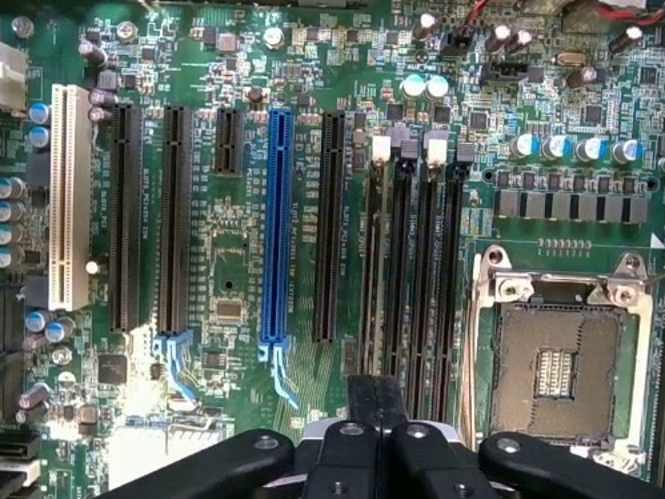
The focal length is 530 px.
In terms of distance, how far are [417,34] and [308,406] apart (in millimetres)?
153

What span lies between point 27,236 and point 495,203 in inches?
7.35

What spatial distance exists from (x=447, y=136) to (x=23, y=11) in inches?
6.79

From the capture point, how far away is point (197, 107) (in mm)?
206

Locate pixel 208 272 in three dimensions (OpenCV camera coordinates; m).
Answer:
(-0.050, 0.009, 0.211)

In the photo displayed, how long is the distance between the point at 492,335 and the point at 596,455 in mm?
67

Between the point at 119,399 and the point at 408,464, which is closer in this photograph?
the point at 408,464

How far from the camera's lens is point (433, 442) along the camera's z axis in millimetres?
108

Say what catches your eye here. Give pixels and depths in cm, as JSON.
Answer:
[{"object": "motherboard", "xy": [239, 318], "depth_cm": 21.2}]

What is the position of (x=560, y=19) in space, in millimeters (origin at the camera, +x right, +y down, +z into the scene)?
(89, -90, 204)

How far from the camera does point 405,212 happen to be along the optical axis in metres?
0.21

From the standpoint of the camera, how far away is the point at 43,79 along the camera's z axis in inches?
8.01

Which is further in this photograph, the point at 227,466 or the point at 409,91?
the point at 409,91

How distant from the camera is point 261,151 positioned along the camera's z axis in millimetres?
207

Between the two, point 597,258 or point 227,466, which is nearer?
point 227,466

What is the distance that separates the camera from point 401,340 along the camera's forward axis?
0.21 metres

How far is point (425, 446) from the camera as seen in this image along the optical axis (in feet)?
0.35

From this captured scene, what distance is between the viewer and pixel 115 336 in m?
0.21
